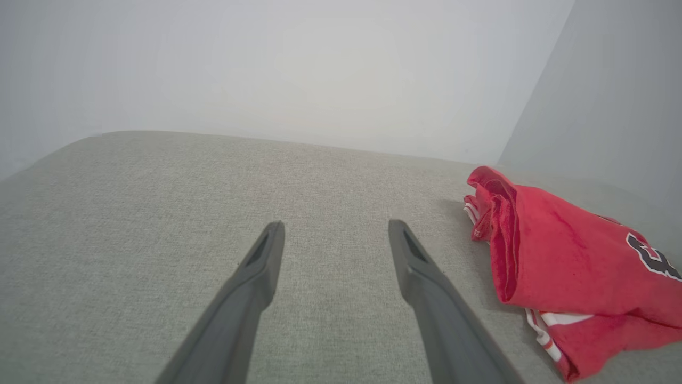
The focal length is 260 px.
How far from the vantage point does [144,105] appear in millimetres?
601

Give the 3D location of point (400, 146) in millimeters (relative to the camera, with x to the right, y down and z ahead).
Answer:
(161, -91, 696)

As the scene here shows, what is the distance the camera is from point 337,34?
552mm

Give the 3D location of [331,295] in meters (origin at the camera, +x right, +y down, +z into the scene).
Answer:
(-0.007, 0.092, 0.206)

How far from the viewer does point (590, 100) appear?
610 millimetres

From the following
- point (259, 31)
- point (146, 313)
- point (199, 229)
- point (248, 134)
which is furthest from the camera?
point (248, 134)

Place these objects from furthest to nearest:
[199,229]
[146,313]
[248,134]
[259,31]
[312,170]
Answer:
[248,134], [259,31], [312,170], [199,229], [146,313]

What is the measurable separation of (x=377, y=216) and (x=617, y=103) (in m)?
0.733

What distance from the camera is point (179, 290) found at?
196 mm

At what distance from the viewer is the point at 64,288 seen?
186 mm

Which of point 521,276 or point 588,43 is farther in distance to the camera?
point 588,43

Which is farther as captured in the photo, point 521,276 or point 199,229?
point 199,229

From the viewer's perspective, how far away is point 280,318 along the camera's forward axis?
0.188m

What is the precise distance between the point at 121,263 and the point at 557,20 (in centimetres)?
83.5

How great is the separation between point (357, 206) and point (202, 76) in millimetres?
507

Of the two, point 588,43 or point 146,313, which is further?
point 588,43

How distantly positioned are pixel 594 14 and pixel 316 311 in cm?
79.2

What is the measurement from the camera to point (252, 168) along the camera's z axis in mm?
353

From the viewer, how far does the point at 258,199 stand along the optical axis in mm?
295

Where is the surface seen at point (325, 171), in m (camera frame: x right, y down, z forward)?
(-0.021, -0.013, 0.365)

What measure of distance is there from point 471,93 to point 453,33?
0.148m

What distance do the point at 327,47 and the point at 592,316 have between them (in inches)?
23.21

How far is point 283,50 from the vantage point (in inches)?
22.24
